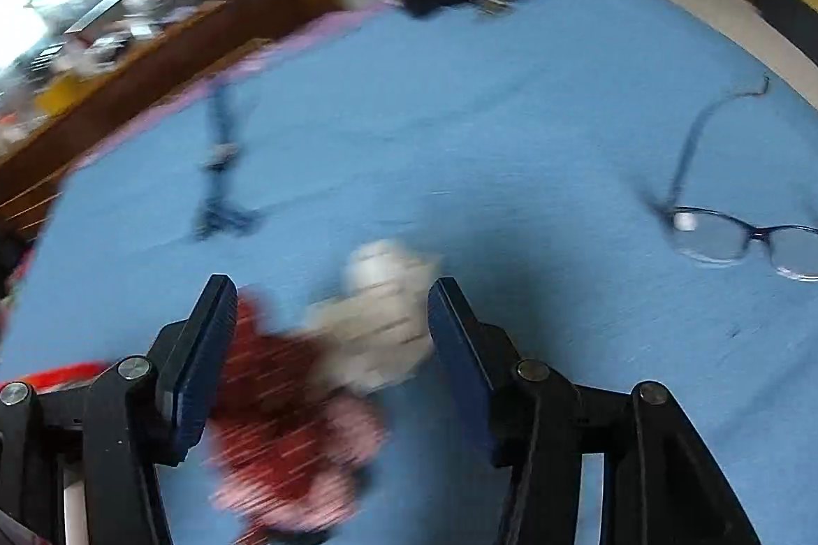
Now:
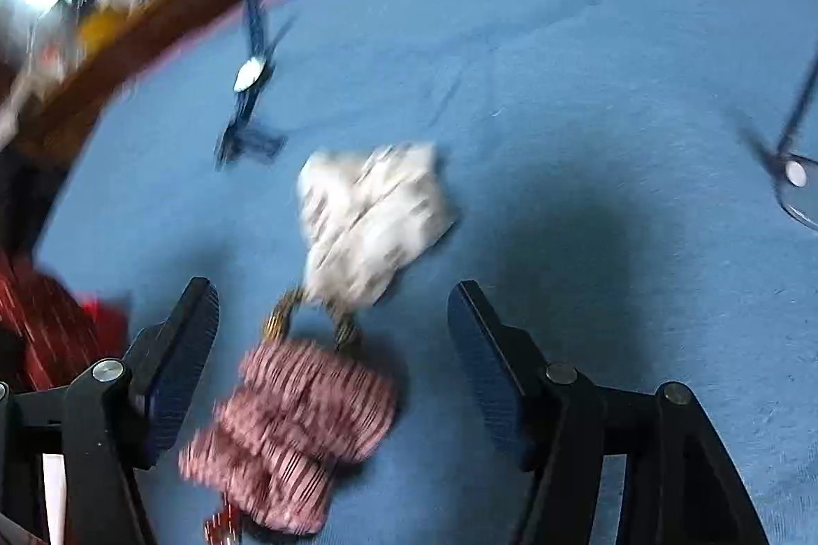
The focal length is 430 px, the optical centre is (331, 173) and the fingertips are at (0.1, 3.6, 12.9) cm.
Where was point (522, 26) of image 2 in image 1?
[461, 110]
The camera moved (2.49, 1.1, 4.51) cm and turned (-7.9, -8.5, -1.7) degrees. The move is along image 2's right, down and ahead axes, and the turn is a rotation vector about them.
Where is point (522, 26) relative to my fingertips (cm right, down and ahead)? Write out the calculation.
Match in image 1: (461, 110)
Lens distortion: too large to triangulate
Depth by eye ≈ 26.4 cm
Right of the camera ≈ 13.2 cm
Down from the camera ≈ -10.2 cm
From the fingertips = (right, down, depth) - fingertips = (13.2, -10.2, 26.4) - (0.1, 3.6, 12.9) = (13.1, -13.8, 13.5) cm
Between the fingers? no
